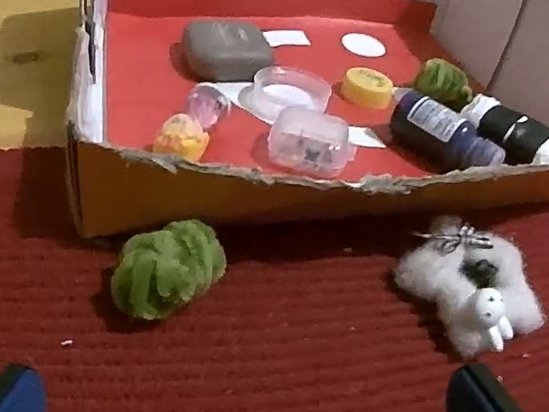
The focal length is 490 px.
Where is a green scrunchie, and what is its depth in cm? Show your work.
Position in the image: (170, 266)
Edges: (112, 295), (218, 242)
Apparent size = √((218 - 112)² + (295 - 242)²) = 119 px
True size ≈ 3.8 cm
Depth = focal length · true size / apparent size = 490 · 3.8 / 119 = 15.6 cm
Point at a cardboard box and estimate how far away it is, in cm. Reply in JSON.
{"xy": [506, 4], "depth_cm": 28.4}
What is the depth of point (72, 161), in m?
0.15
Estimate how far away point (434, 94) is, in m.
0.28
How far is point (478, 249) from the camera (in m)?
0.18
